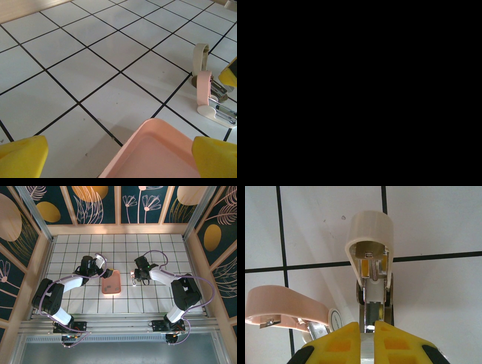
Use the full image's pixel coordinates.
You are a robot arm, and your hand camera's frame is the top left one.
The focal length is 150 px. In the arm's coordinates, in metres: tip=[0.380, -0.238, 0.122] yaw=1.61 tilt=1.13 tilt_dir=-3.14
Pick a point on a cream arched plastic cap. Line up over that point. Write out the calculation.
Cream arched plastic cap: at (200, 59)
Spot straight below the gripper: (113, 169)
Error right in the image ≈ 0.137 m
Error up in the image ≈ 0.157 m
Image right, in the arm's axes = (cos(yaw), sin(yaw)) = (cos(1.61), sin(1.61)) = (-0.039, 0.999)
Image up, in the arm's axes = (-sin(yaw), cos(yaw)) = (-0.999, -0.039)
Move = error right · image right + error up · image up = 0.137 · (-0.039, 0.999) + 0.157 · (-0.999, -0.039) = (-0.162, 0.131) m
Goal = tip + move = (0.380, -0.238) + (-0.162, 0.131) = (0.218, -0.107) m
Length of the move = √((-0.162)² + 0.131²) = 0.208 m
Lined up before the move (within 0.02 m)? 0.208 ≥ 0.02, so no
